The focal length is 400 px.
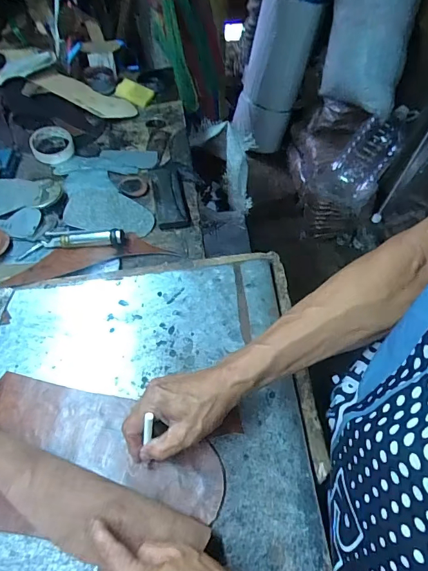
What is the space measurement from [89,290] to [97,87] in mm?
652

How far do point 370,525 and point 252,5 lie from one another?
244.1 cm

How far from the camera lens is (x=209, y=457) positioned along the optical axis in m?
0.447

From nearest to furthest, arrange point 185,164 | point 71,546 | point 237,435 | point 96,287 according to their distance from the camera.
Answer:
point 71,546
point 237,435
point 96,287
point 185,164

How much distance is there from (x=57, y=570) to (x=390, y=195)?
1684 mm

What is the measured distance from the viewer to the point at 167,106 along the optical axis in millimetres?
964

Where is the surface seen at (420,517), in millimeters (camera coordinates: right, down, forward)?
(130, 146, 251)

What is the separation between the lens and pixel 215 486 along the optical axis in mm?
426

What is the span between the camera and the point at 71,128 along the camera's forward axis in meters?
0.909

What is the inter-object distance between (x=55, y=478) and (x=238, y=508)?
186 millimetres

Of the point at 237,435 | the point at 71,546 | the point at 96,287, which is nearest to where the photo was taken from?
the point at 71,546

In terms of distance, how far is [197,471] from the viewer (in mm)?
438

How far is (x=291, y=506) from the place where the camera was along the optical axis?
41.2 cm

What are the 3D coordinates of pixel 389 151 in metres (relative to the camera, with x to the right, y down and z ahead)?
(0.717, -0.551, 1.638)

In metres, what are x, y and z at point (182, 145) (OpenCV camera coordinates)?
(-0.069, -0.309, 0.882)

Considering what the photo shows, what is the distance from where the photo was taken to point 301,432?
0.453m

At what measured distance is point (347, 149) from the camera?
163.5 cm

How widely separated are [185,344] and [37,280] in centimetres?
26.0

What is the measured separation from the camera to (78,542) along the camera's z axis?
35.6 centimetres

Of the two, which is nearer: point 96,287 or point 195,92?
point 96,287

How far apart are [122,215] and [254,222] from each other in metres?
1.217

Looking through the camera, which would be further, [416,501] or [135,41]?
[135,41]

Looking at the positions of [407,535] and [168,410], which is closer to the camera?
[407,535]
